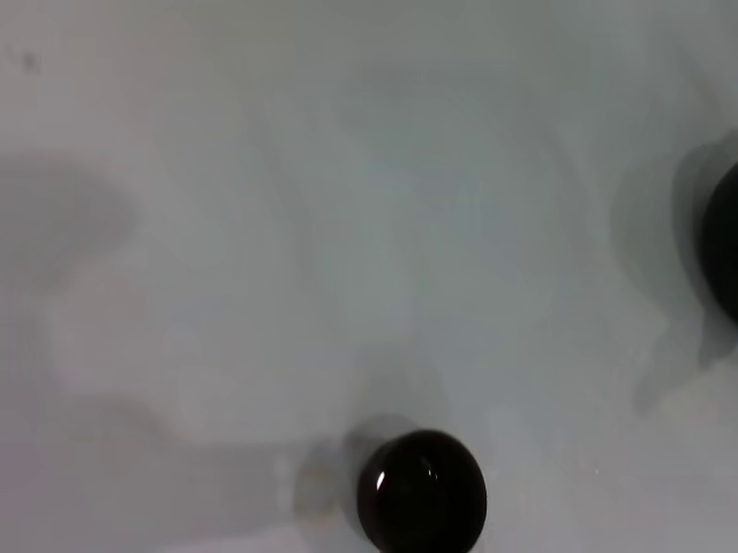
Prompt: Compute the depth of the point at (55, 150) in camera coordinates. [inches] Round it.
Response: 11 inches

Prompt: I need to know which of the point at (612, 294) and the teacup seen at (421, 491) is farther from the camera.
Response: The point at (612, 294)

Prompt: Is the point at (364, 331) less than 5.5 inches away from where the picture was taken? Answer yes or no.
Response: No

